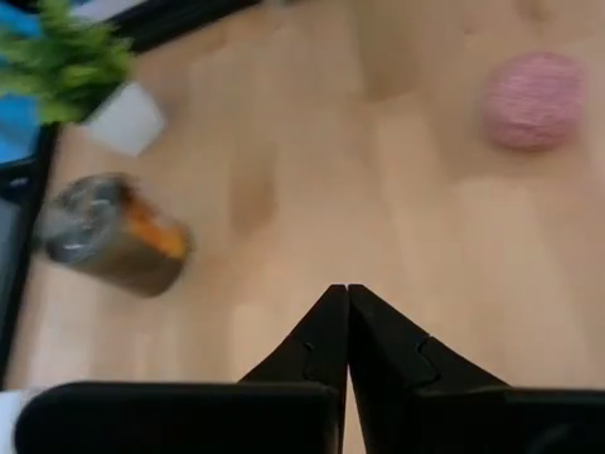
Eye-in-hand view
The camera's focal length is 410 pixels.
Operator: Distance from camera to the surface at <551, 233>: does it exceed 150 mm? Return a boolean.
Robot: True
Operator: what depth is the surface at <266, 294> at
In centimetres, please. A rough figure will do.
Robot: 33 cm
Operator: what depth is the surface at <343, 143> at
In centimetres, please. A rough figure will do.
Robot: 36 cm
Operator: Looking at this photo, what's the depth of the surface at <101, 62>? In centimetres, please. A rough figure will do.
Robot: 37 cm
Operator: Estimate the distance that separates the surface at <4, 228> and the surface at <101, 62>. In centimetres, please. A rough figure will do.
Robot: 207 cm
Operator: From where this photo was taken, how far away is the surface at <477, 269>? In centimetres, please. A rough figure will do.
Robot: 28 cm
